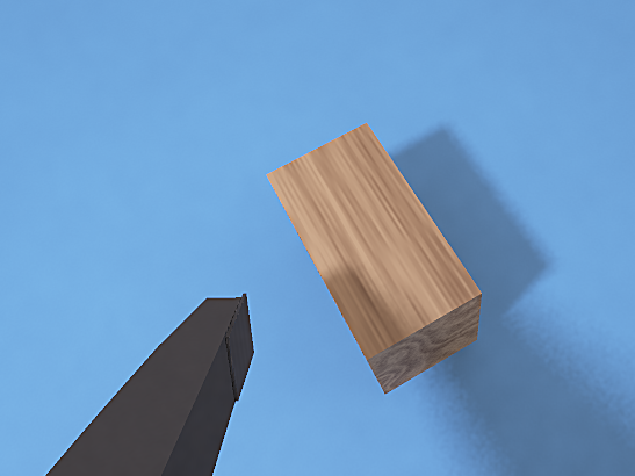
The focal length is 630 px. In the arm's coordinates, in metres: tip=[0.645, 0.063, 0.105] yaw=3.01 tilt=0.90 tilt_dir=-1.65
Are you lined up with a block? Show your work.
Block: pixel (380, 255)
Spot straight below the gripper: (451, 386)
Error right in the image: about -0.017 m
Error up in the image: about 0.025 m
Image right, in the arm's axes = (cos(yaw), sin(yaw)) = (cos(3.01), sin(3.01)) = (-0.991, 0.131)
Image up, in the arm's axes = (-sin(yaw), cos(yaw)) = (-0.131, -0.991)
Move = error right * image right + error up * image up = -0.017 * (-0.991, 0.131) + 0.025 * (-0.131, -0.991) = (0.014, -0.027) m
New position = tip + move = (0.645, 0.063) + (0.014, -0.027) = (0.659, 0.036) m
Distance to move = sqrt(0.014^2 + (-0.027)^2) = 0.030 m
Lined up (within 0.02 m)? 0.030 >= 0.02, so no
